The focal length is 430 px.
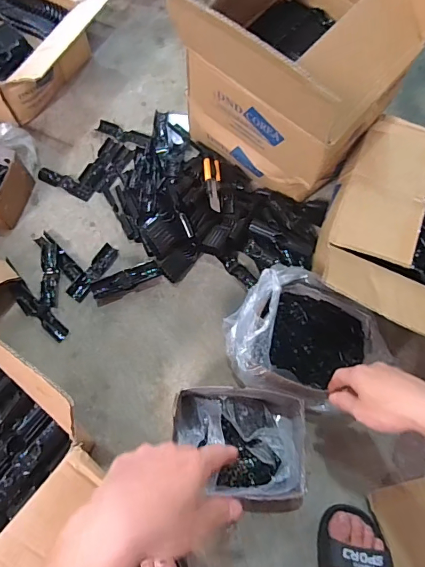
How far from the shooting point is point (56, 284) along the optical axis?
83.8 centimetres

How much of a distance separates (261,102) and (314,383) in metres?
0.48

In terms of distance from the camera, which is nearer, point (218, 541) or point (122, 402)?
point (218, 541)

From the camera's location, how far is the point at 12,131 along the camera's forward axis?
0.91 meters

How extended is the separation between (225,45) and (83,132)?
481mm

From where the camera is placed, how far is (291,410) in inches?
29.72

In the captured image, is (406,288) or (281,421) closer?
(406,288)

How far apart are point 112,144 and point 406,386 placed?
31.08 inches

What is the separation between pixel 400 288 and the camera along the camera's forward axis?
0.66m

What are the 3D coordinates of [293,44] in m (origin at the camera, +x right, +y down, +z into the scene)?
(0.160, -0.478, 0.854)

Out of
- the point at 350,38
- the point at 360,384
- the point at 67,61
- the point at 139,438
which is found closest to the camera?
the point at 360,384

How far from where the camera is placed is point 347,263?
674mm

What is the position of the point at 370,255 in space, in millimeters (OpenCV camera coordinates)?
(262, -48, 722)

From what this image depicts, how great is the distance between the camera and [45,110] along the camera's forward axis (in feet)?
3.31

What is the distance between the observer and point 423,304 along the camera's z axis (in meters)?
0.65

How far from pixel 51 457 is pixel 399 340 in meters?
0.63

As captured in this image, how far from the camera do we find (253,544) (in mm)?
699

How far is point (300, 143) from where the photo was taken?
70.3cm

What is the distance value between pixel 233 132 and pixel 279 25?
0.24m

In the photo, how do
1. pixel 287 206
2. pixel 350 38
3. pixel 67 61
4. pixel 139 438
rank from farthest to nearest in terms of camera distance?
pixel 67 61
pixel 287 206
pixel 139 438
pixel 350 38

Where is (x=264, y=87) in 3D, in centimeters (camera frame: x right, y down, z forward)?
(7.8, -29.9, 65.2)

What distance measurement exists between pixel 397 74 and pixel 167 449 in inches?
27.84

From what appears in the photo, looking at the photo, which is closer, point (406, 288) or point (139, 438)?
point (406, 288)
